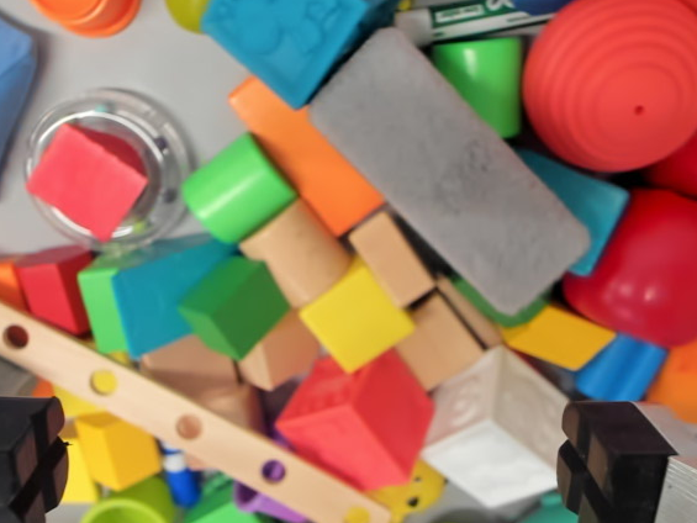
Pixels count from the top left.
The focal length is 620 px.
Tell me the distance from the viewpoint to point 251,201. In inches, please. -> 12.1 inches
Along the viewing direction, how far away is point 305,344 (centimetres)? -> 36.2 centimetres
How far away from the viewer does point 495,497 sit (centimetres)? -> 34.4 centimetres
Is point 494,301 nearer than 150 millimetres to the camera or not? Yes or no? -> no
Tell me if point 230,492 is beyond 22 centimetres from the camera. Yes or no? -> yes
